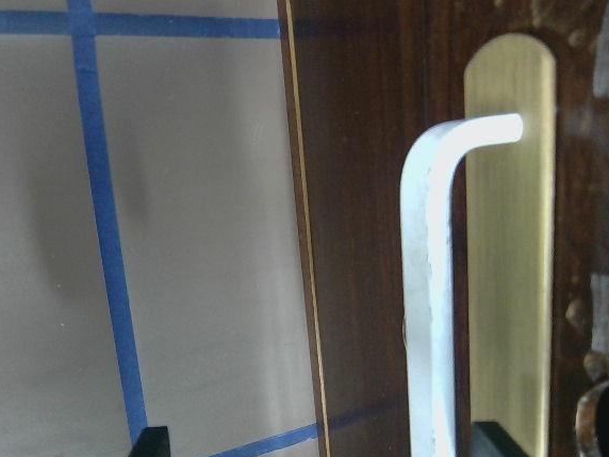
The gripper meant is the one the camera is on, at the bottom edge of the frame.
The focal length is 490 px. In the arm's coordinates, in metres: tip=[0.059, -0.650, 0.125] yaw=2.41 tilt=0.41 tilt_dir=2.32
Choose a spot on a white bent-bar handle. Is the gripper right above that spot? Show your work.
White bent-bar handle: pixel (430, 165)
Spot straight below the gripper: (210, 331)
Error right in the picture ≈ 0.017 m
Error up in the picture ≈ 0.085 m
Picture right, in the arm's axes = (cos(yaw), sin(yaw)) = (cos(2.41), sin(2.41)) = (-0.744, 0.668)
Picture up, in the arm's axes = (-sin(yaw), cos(yaw)) = (-0.668, -0.744)
Move = error right × picture right + error up × picture up = 0.017 × (-0.744, 0.668) + 0.085 × (-0.668, -0.744) = (-0.069, -0.052) m
Target = tip + move = (0.059, -0.650) + (-0.069, -0.052) = (-0.010, -0.702) m
Length of the move = √((-0.069)² + (-0.052)²) = 0.086 m
Lined up (within 0.02 m)? 0.086 ≥ 0.02, so no
